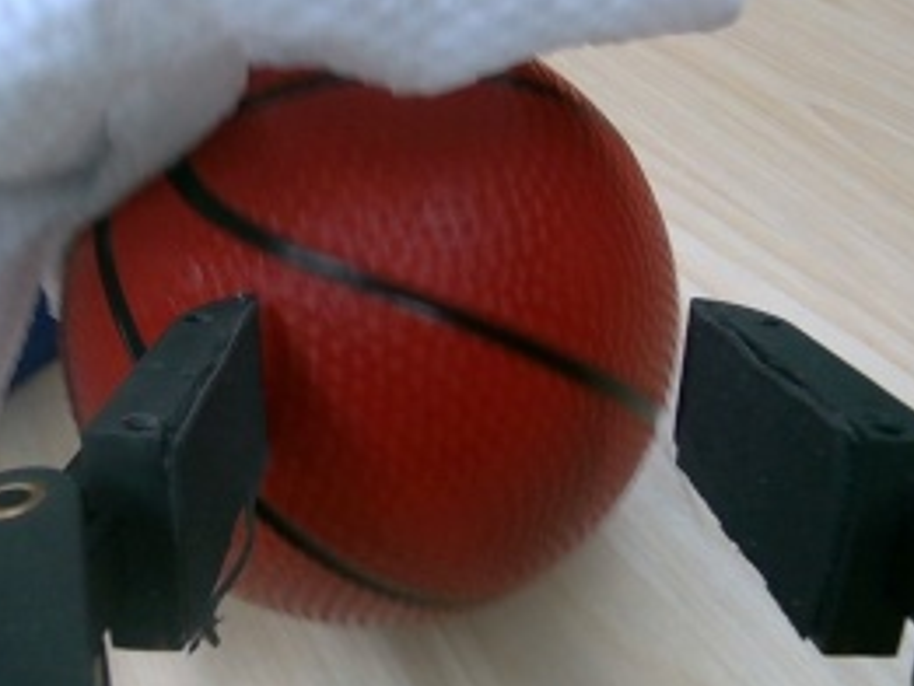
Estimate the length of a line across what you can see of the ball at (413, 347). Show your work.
Physical span: about 8.5 cm
Endpoints: (213, 135), (585, 530)
Apparent span = sqrt((585 - 213)^2 + (530 - 135)^2) = 543 px
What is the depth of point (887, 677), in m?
0.164
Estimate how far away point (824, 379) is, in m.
0.075
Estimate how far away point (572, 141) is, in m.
0.104
